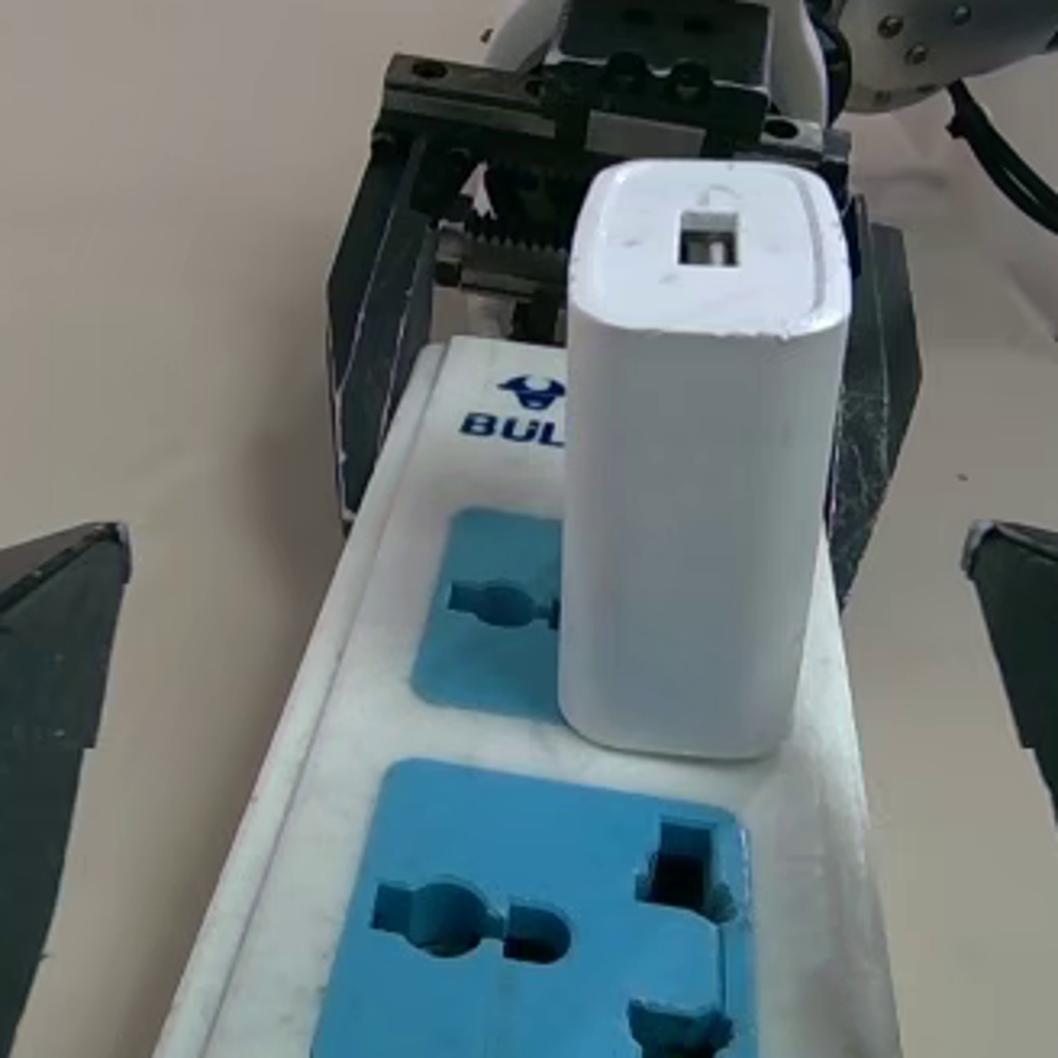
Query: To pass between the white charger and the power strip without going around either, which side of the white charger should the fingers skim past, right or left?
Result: left
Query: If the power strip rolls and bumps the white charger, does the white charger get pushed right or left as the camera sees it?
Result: right
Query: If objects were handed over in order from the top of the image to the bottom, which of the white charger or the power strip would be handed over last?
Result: the power strip
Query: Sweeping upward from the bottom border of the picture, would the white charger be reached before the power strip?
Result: no
